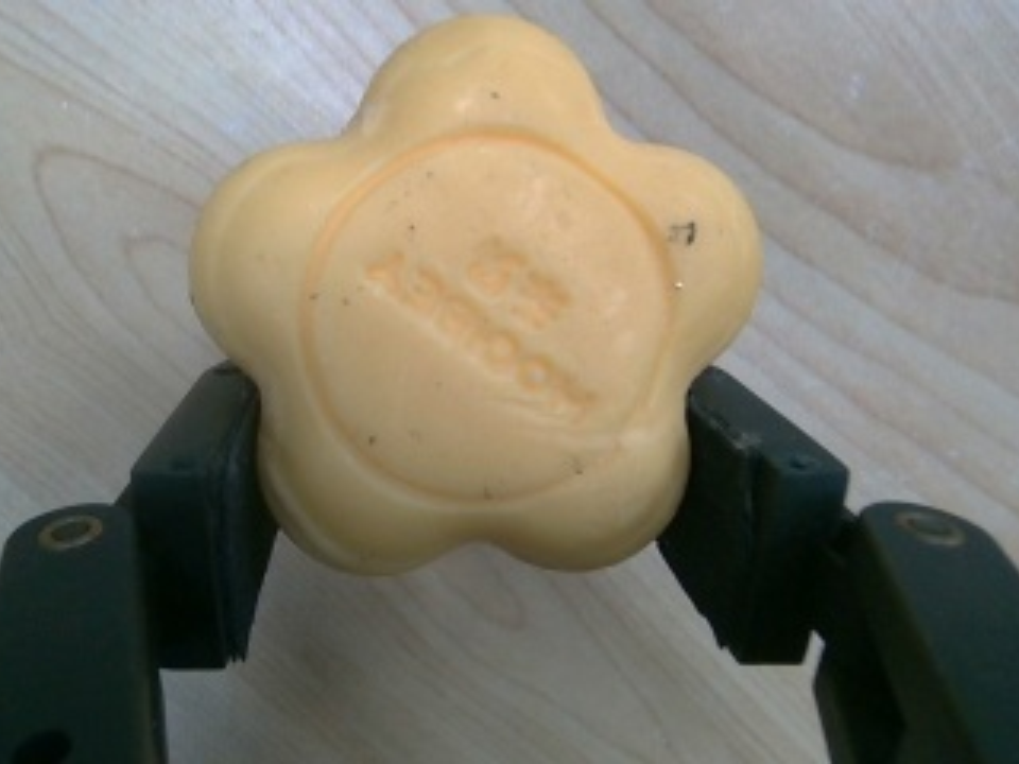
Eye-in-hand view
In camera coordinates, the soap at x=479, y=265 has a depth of 6.7 centimeters.
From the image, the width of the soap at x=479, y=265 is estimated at 5.9 centimeters.
